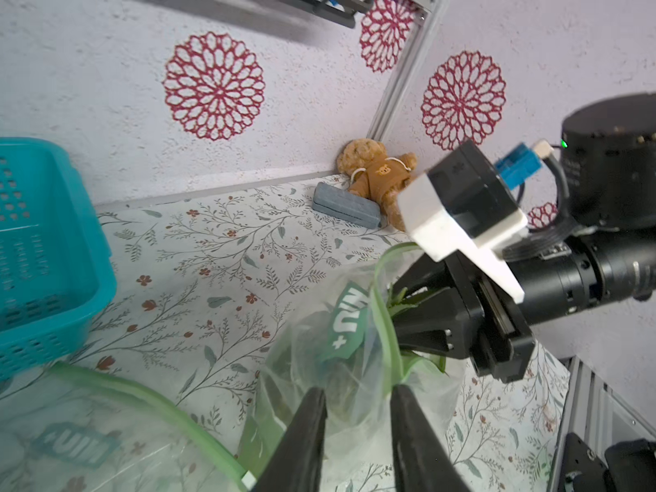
(1) In your own frame, how far and which ways do you need to move to touch the teal label at (x=65, y=441)?
Solution: 28.0 cm left, then 18.3 cm down, then 8.8 cm forward.
(2) Where does the green zip strip at (x=71, y=373) sit, left or right, with respect to the gripper?
Solution: Left.
(3) How much further along its pointing direction must the tool tip go to reach the level of the green zip strip at (x=71, y=373)?
Solution: 13.6 cm.
